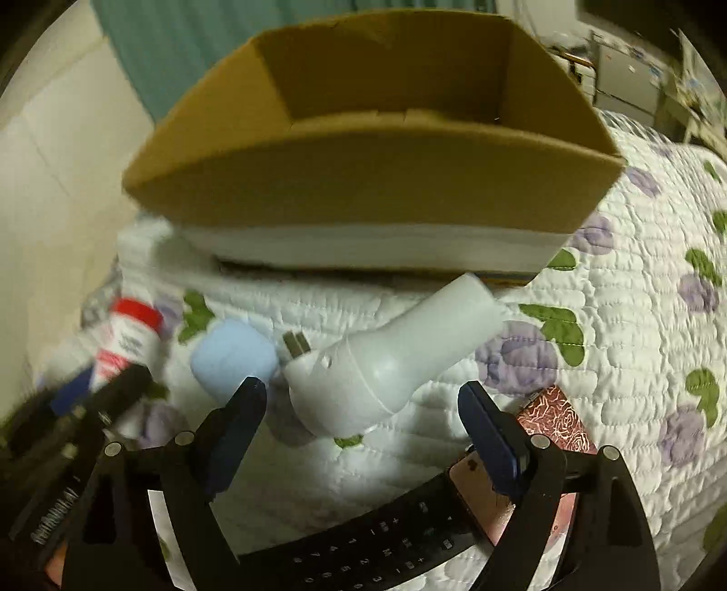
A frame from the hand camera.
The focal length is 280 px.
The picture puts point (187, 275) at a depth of 175 millimeters.
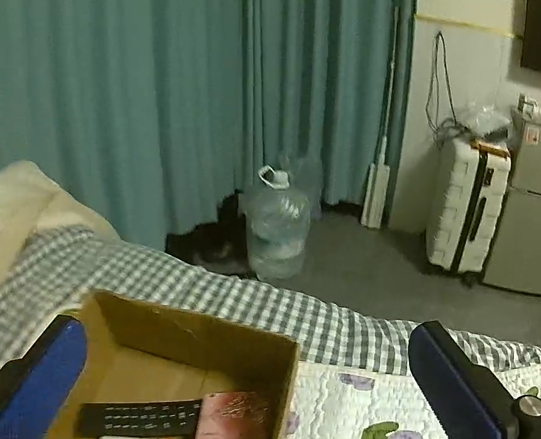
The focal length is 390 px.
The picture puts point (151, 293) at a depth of 529 millimeters.
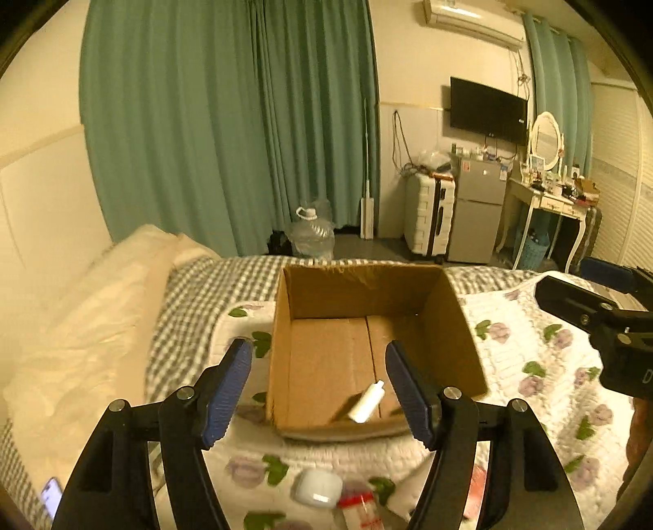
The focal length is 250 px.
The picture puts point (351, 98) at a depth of 1588 millimeters.
